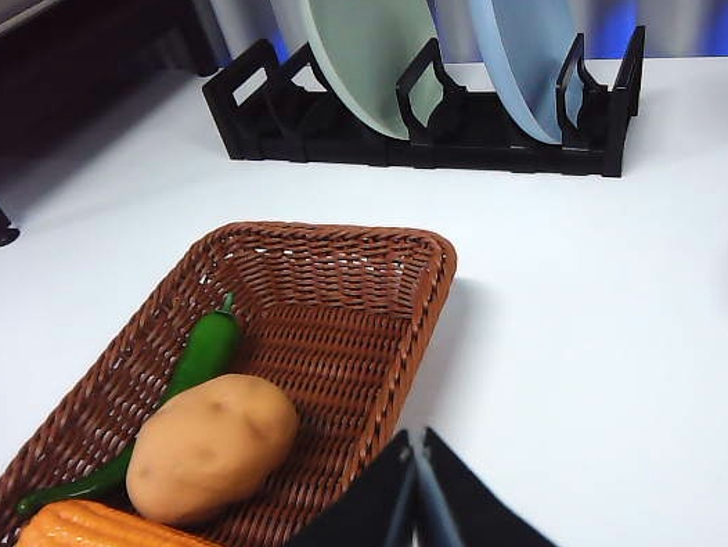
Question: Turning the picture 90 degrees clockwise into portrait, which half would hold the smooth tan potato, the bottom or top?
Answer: Top

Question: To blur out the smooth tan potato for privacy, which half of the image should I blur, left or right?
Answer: Left

